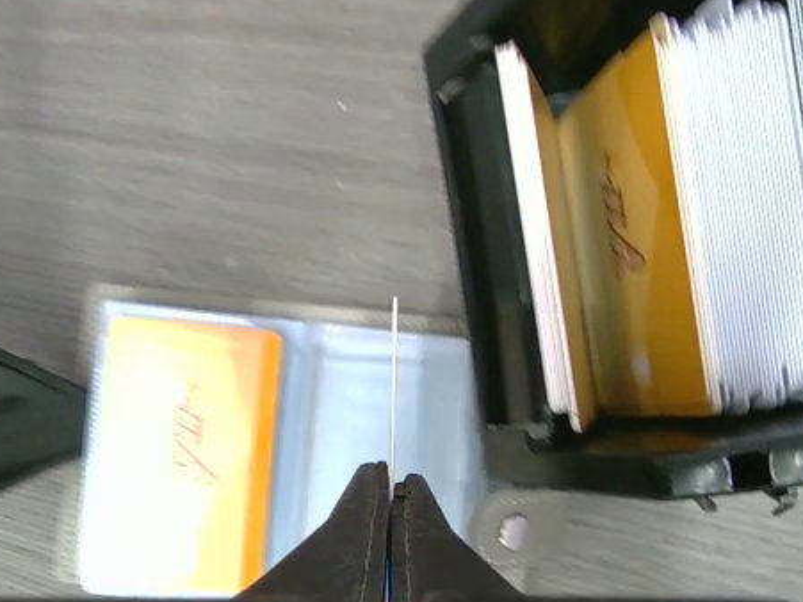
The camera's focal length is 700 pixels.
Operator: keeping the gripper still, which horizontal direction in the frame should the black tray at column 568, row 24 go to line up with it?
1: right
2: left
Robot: 2
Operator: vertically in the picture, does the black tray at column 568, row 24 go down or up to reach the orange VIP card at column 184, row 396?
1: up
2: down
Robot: 2
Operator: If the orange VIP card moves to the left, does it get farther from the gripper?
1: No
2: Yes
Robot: 2
